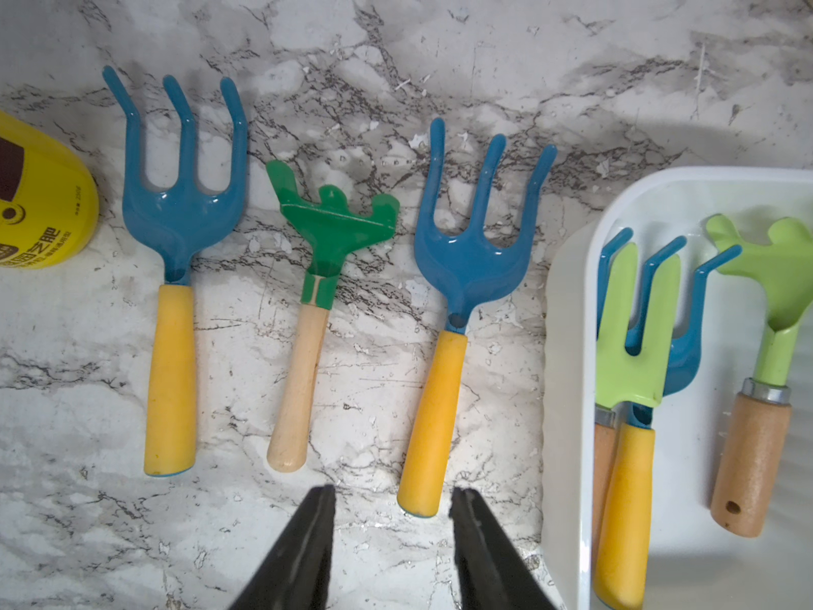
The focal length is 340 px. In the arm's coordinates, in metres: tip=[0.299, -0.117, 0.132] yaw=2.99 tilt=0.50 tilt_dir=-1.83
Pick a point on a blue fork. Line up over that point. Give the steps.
Blue fork: pixel (179, 221)
Going straight down, the gripper lands at: (379, 400)
Gap right in the picture ≈ -0.120 m
Gap up in the picture ≈ 0.103 m
Picture right, in the arm's axes = (cos(yaw), sin(yaw)) = (cos(2.99), sin(2.99)) = (-0.989, 0.151)
Picture up, in the arm's axes = (-sin(yaw), cos(yaw)) = (-0.151, -0.989)
Move = gap right * picture right + gap up * picture up = -0.120 * (-0.989, 0.151) + 0.103 * (-0.151, -0.989) = (0.103, -0.120) m
Goal = tip + move = (0.299, -0.117) + (0.103, -0.120) = (0.402, -0.237) m
Length of the move = sqrt(0.103^2 + (-0.120)^2) = 0.158 m
Lined up to begin with (within 0.02 m)? 0.158 >= 0.02, so no
